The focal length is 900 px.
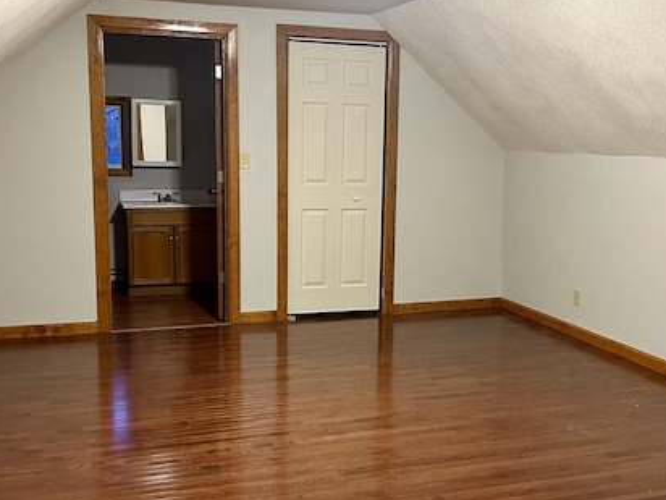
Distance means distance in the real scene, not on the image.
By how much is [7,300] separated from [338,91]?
104 inches

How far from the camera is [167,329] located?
6.19m

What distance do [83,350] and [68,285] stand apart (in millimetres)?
583

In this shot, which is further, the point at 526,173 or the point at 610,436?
the point at 526,173

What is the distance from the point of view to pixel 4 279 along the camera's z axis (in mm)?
5838

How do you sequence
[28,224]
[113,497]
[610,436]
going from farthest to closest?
1. [28,224]
2. [610,436]
3. [113,497]

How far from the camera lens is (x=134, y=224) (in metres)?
7.29

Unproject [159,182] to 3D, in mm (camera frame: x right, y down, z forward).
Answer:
(-1493, -583, 7835)

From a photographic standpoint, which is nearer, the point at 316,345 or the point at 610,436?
the point at 610,436

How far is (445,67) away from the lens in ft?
20.5

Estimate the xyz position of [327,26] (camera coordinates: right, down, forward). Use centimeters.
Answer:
(-4, -156, 632)

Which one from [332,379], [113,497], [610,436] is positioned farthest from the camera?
[332,379]

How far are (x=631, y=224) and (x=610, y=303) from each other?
54cm

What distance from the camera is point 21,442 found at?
394 centimetres

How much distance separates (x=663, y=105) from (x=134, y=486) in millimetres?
3154

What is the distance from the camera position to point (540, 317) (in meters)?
6.38

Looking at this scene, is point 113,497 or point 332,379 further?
point 332,379

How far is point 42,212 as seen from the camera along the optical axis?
19.3ft

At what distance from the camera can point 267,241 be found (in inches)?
251

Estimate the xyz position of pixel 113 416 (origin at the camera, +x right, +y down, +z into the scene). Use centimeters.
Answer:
(-104, 79, 429)

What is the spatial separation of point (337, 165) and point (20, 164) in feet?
6.98

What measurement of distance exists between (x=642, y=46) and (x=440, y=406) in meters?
2.00

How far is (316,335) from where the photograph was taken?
6.03 meters
